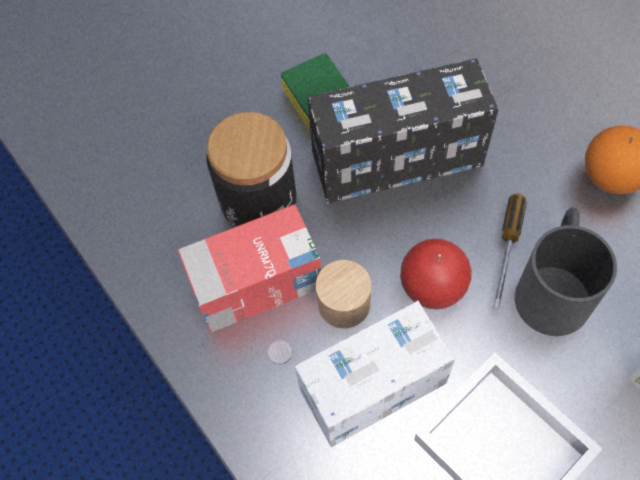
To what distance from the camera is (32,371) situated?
157.6cm

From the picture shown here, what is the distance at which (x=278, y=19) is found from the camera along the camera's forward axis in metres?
0.976

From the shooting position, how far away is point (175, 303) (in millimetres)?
819

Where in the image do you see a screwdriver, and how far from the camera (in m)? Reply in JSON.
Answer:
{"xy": [510, 236], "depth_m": 0.820}

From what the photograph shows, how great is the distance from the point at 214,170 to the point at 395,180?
0.645 ft

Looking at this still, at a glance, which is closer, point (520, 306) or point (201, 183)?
point (520, 306)

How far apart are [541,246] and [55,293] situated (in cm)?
115.8

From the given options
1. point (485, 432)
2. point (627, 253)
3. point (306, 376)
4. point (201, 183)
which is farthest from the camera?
point (201, 183)

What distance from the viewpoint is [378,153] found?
79.9 cm

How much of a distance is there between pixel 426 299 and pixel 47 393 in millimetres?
1027

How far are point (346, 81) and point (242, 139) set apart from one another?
0.685 ft

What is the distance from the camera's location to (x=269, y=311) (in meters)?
0.812

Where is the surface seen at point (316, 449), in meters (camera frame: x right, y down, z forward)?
(-0.003, 0.191, 0.750)

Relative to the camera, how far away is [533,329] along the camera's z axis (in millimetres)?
793

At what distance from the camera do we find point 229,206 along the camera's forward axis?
808mm

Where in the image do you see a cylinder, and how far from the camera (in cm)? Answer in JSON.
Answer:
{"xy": [343, 293], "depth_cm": 76.6}

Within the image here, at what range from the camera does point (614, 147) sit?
31.78 inches

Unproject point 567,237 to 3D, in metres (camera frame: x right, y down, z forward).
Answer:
(0.228, -0.002, 0.756)

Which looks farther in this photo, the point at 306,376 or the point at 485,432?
the point at 485,432
